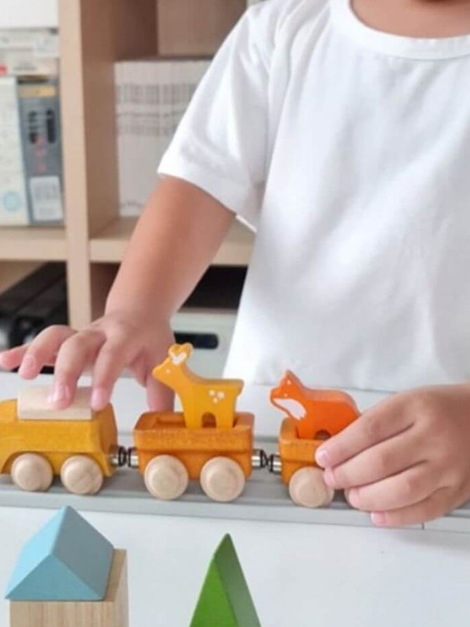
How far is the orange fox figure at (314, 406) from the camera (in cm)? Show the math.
Edges: (288, 371), (336, 435)
Physical size ~ 3.9 cm
Apparent size = sqrt((336 - 288)**2 + (435 - 371)**2) = 80 px
Focal length ~ 1120 px
Depth = focal length * physical size / apparent size = 1120 * 3.9 / 80 = 54.6 cm
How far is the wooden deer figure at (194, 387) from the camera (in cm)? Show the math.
Edges: (153, 370), (234, 426)
Physical size ~ 4.9 cm
Apparent size = sqrt((234 - 153)**2 + (426 - 370)**2) = 98 px
Depth = focal length * physical size / apparent size = 1120 * 4.9 / 98 = 56.0 cm
